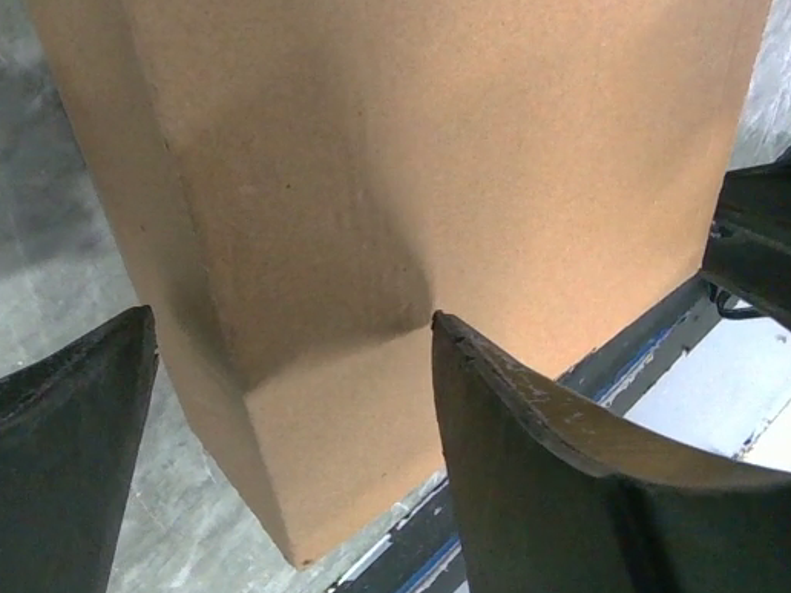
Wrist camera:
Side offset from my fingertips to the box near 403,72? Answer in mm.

right: 21 mm

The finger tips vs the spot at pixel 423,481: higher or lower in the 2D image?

higher

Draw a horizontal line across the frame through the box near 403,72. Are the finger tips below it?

yes

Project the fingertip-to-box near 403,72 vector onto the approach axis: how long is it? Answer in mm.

19 mm

